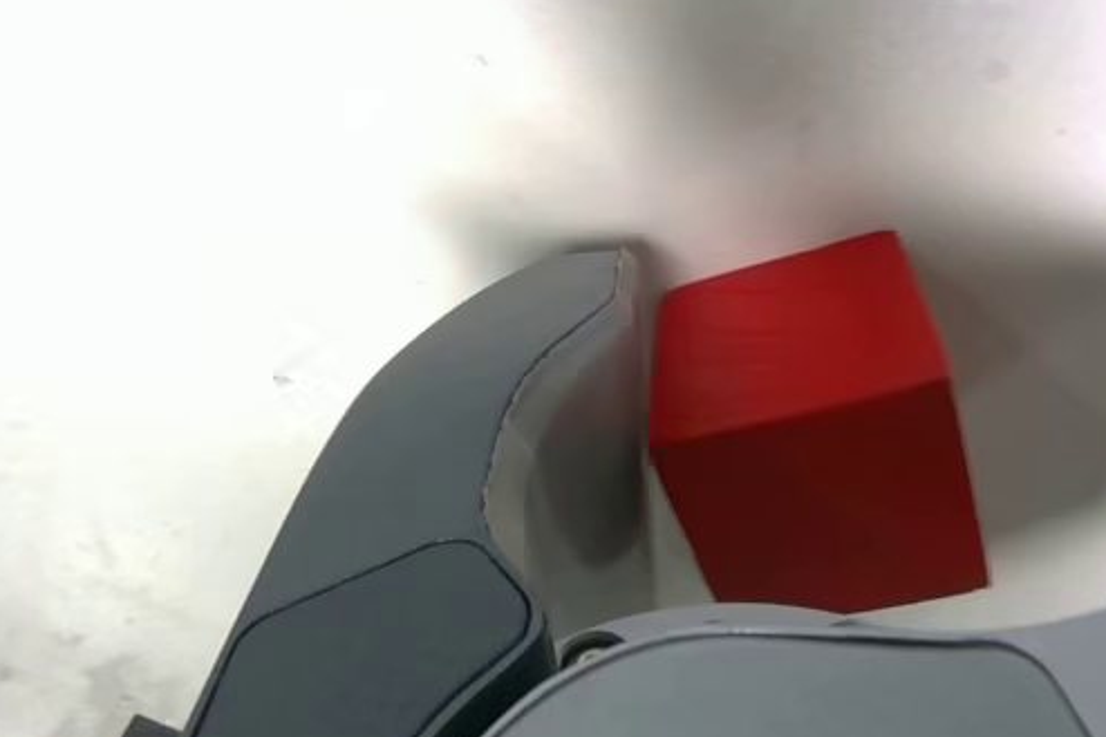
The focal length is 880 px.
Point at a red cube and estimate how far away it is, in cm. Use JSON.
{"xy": [813, 422], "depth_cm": 11.0}
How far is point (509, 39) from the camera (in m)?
0.127
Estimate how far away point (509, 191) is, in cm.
14.1
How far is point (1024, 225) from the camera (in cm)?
13.8
